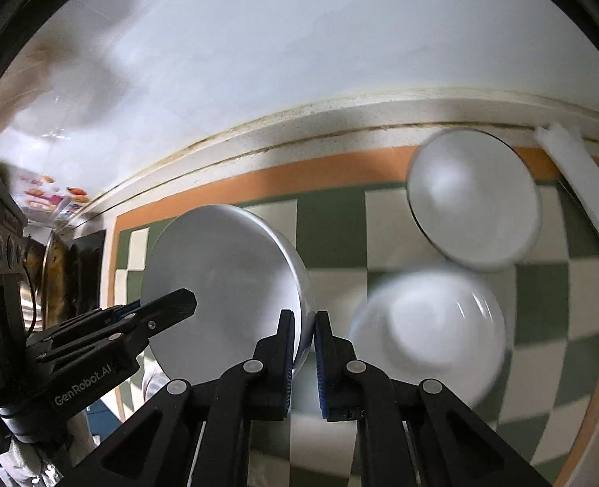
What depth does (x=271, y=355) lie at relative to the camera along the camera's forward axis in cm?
8.7

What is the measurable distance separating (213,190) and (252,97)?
153 millimetres

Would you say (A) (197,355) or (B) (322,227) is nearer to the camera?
(A) (197,355)

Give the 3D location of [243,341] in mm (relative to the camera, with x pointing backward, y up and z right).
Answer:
(-168, -70, -41)

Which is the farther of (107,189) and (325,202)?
(107,189)

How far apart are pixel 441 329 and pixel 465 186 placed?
12.9 centimetres

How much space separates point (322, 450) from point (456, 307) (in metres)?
0.211

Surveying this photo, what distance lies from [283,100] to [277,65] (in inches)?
2.03

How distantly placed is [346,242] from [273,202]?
100 millimetres

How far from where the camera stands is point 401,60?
0.520 ft

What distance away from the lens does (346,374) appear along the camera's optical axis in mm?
71

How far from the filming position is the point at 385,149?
242 millimetres

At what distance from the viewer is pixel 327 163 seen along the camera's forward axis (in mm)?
268

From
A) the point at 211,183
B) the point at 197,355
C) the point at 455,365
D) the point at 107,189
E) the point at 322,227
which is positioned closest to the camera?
the point at 197,355

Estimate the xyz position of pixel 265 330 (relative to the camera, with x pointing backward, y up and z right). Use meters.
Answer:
(-0.166, -0.061, -0.024)

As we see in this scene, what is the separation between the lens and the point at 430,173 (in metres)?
0.183

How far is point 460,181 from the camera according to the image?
177mm

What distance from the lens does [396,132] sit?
0.786ft

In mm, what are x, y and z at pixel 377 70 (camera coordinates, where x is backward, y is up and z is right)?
(-176, 156, 69)

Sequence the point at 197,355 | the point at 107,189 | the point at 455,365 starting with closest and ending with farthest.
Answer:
1. the point at 197,355
2. the point at 455,365
3. the point at 107,189

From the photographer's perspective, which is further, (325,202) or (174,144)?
(174,144)

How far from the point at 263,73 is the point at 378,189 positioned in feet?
0.526

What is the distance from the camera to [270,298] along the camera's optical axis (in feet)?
0.549
